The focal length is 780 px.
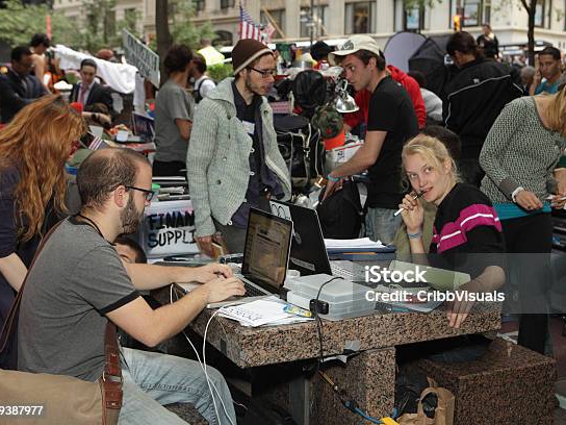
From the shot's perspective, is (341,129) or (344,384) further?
(341,129)

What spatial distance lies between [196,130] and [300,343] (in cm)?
198

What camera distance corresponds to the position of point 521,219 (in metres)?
4.55

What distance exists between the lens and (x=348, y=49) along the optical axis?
16.1ft

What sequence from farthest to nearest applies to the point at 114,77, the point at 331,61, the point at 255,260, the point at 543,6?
1. the point at 543,6
2. the point at 114,77
3. the point at 331,61
4. the point at 255,260

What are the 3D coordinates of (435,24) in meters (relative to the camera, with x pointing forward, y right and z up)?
(44.96, 8.77, 10.80)

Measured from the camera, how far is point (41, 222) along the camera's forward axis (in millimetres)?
3834

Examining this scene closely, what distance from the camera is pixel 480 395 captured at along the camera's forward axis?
11.0 feet

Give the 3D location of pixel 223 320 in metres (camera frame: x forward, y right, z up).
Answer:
(2.94, -0.22, -0.40)

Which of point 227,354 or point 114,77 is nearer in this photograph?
point 227,354

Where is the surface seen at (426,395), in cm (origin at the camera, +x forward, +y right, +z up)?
(329, 60, -77)

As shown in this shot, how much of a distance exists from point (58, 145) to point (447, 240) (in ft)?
6.26

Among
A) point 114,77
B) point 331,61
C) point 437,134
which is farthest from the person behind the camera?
point 114,77

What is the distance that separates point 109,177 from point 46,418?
91 cm

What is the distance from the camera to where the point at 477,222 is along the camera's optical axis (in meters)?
3.38

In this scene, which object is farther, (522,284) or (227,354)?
(522,284)

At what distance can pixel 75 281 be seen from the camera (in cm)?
277

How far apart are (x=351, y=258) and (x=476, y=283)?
2.51ft

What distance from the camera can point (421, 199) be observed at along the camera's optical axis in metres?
3.65

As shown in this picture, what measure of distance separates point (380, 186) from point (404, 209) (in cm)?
132

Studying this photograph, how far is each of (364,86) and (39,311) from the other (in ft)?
9.07

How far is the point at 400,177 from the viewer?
485 centimetres

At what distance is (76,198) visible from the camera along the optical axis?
5.28 metres
